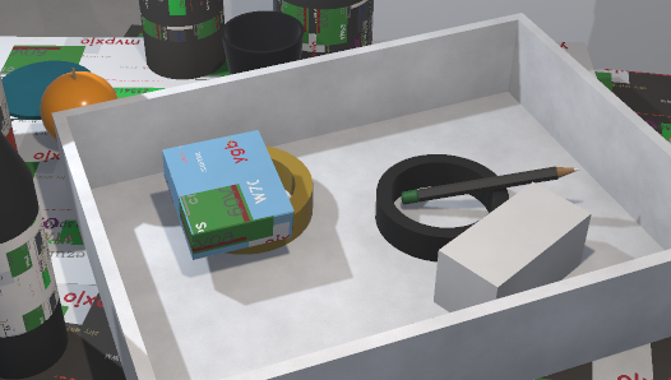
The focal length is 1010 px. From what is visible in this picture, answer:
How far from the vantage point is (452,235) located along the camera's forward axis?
719 mm

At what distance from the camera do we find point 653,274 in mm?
633

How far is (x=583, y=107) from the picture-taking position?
2.620 feet

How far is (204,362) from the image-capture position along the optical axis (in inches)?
25.77

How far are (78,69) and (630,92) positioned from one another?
49.9 cm

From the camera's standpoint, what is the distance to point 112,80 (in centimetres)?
91.8

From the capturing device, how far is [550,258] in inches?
26.99

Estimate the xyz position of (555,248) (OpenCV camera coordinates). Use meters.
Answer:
(0.146, 0.039, 0.684)

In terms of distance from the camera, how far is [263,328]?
679mm

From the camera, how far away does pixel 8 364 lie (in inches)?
25.00

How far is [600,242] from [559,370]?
0.130 meters

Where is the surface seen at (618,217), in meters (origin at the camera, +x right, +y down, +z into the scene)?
(0.211, 0.020, 0.773)

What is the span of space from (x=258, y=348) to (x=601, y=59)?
0.783 m

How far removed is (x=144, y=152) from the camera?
790mm

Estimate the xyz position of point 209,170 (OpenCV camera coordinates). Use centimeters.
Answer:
(-8.9, -1.4, 71.6)

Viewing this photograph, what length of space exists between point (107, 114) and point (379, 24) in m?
0.624
